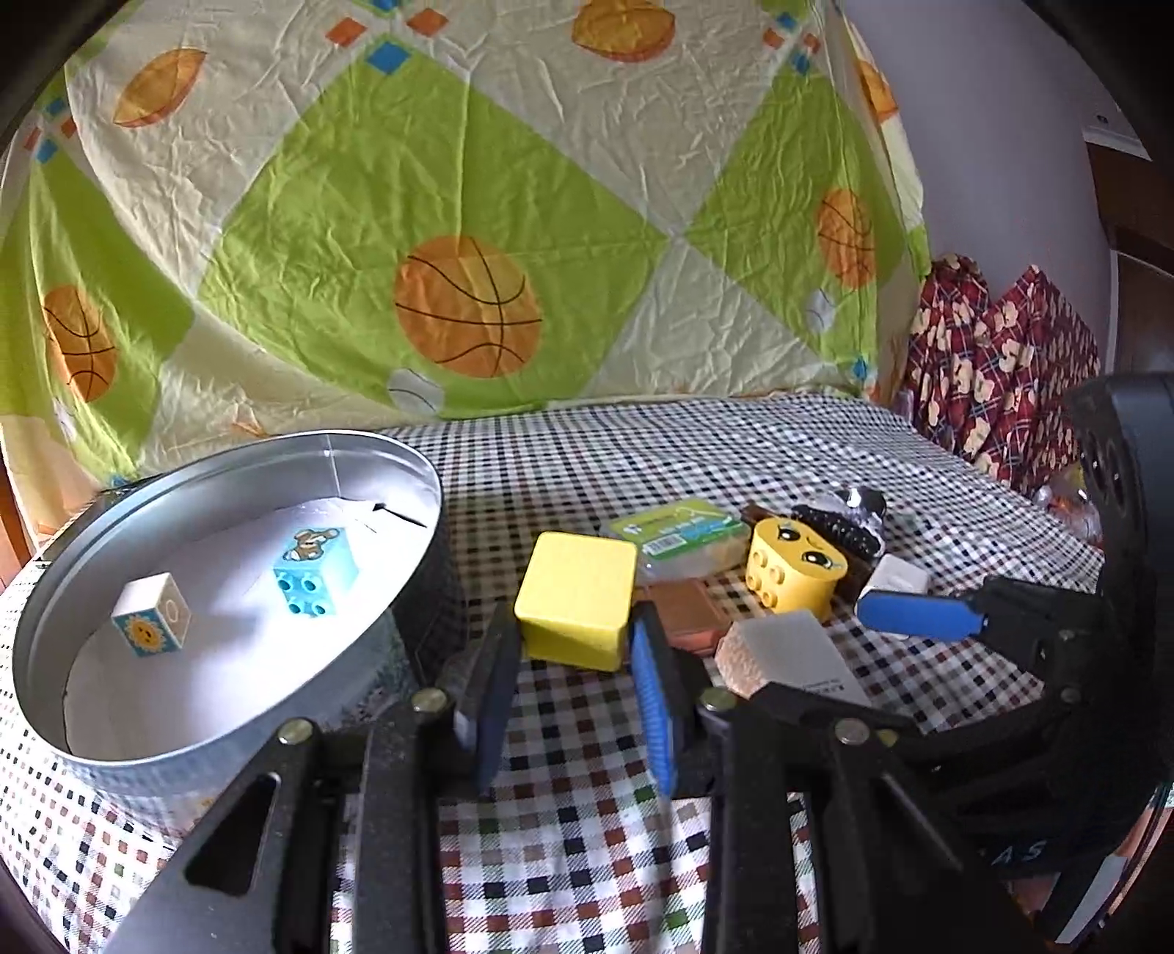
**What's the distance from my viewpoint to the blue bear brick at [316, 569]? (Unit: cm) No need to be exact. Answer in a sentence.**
The distance from the camera to the blue bear brick at [316, 569] is 19 centimetres.

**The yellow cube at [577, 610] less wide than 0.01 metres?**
No

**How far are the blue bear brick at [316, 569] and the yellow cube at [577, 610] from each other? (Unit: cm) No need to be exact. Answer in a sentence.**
The yellow cube at [577, 610] lies at a distance from the blue bear brick at [316, 569] of about 15 centimetres.

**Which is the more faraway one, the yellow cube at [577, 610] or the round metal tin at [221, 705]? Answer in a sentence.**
Between the yellow cube at [577, 610] and the round metal tin at [221, 705], the one lying at greater depth is the round metal tin.

